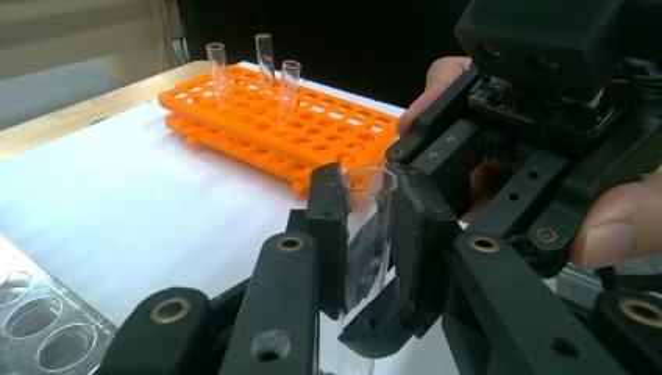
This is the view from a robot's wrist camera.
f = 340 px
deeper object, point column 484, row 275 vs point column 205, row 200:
point column 205, row 200
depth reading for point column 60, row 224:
27.2 centimetres
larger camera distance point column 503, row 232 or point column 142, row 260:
point column 142, row 260
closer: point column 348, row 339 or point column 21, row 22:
point column 348, row 339
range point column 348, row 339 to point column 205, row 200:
24.2 centimetres
